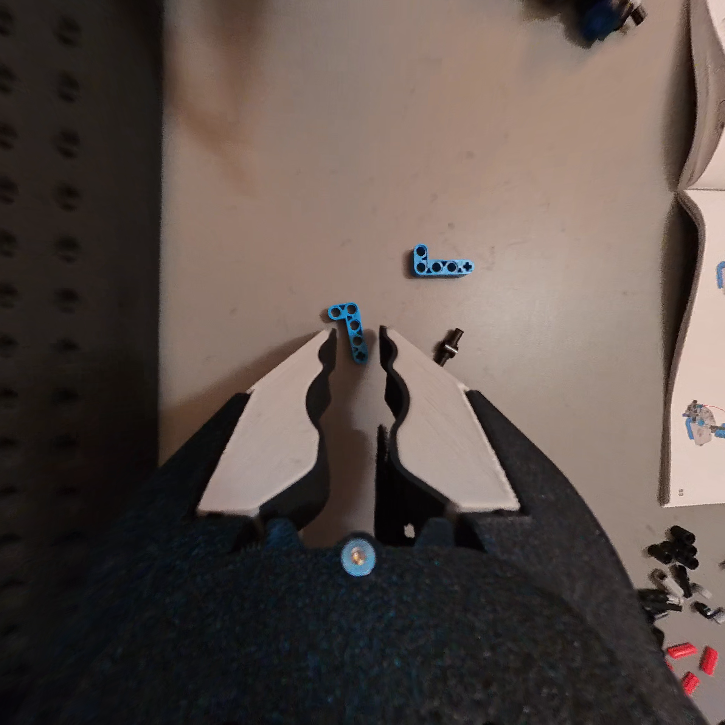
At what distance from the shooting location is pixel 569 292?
171 mm

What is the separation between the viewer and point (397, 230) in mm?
160

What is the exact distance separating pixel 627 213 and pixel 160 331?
0.259 metres

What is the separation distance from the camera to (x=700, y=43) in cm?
15.8

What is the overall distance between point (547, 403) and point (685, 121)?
17.4 centimetres

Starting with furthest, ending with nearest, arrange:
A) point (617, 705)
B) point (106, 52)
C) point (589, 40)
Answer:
point (589, 40), point (106, 52), point (617, 705)

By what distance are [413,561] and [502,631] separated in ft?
0.048

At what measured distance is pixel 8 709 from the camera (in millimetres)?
140

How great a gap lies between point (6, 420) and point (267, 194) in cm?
15.3

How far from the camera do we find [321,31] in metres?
0.149

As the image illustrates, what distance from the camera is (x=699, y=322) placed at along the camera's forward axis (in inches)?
6.63

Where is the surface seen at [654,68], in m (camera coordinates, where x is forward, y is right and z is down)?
(0.165, 0.159, -0.160)

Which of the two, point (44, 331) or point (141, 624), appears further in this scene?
point (44, 331)

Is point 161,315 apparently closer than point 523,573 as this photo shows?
No

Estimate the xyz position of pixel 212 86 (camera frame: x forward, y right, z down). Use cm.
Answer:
(14.7, -7.2, -13.3)

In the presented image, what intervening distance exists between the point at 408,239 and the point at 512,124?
8.2cm

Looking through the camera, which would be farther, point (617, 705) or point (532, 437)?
point (532, 437)

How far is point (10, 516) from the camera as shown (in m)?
0.133

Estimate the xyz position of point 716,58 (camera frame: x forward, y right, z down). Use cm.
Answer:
(15.3, 17.9, -15.4)

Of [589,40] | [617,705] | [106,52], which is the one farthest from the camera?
[589,40]

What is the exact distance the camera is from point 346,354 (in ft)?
0.534

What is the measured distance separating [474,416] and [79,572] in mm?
186

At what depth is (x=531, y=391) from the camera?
0.173 meters
